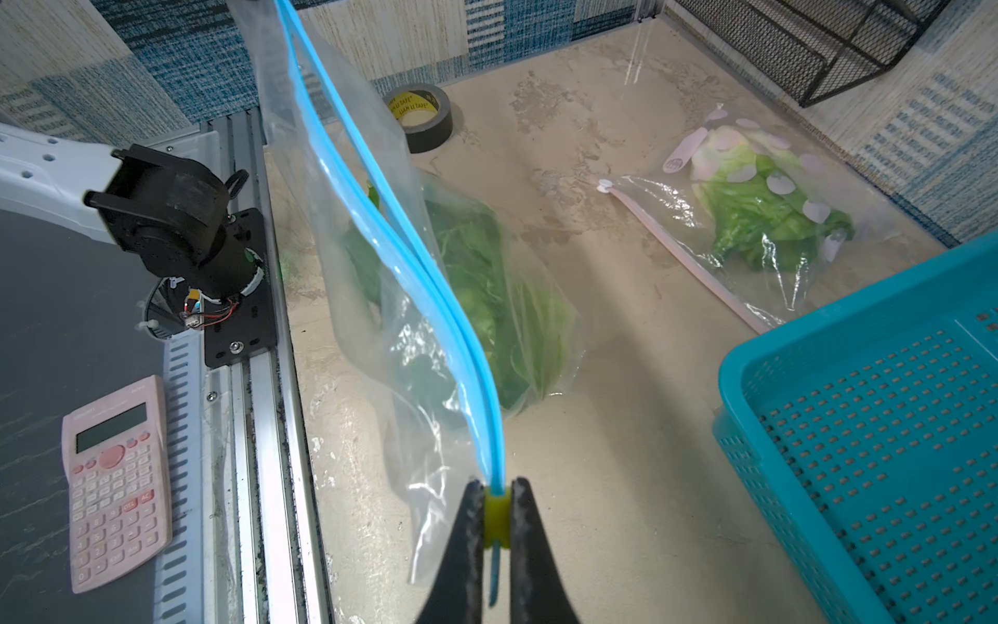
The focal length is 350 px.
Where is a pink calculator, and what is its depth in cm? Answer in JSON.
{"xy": [116, 486], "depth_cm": 31.1}
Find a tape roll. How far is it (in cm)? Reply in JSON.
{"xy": [423, 116], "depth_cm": 53.7}
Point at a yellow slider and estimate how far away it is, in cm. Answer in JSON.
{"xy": [496, 513], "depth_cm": 9.0}
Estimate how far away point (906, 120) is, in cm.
41.8
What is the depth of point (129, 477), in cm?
31.4
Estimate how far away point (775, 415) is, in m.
0.325
